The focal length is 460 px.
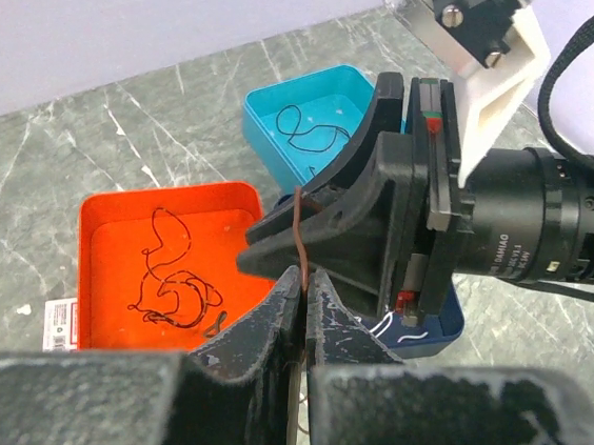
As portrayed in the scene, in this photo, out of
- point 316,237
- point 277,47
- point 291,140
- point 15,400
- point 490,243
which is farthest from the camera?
point 277,47

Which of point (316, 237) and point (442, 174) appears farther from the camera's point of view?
point (316, 237)

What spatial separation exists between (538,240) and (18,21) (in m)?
0.59

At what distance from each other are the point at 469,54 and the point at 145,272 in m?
0.44

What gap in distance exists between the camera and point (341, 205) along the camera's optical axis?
7.33 inches

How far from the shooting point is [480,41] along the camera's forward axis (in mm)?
128

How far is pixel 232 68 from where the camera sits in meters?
0.70

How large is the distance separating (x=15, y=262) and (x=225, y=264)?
21.7cm

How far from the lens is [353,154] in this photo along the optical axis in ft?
0.65

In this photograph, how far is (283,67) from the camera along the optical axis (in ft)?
2.37

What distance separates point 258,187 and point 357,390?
1.843 ft

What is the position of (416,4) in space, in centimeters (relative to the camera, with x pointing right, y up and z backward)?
(3.4, 6.2, -12.6)

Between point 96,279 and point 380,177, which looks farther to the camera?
point 96,279

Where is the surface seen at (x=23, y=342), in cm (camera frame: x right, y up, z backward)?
(-26.1, -11.5, -45.0)

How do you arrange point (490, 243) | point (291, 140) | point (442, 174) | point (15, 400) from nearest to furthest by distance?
point (15, 400), point (442, 174), point (490, 243), point (291, 140)

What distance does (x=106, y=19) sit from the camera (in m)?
0.59

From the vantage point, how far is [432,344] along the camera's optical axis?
1.477 feet

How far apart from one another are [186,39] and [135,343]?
0.45m

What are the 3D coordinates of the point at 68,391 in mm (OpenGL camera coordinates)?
(-16, -12, -34)

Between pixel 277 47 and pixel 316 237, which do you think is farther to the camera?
pixel 277 47

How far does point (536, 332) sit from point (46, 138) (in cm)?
64.8

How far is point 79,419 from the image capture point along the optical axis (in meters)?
0.03

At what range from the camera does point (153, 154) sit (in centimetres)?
59.5
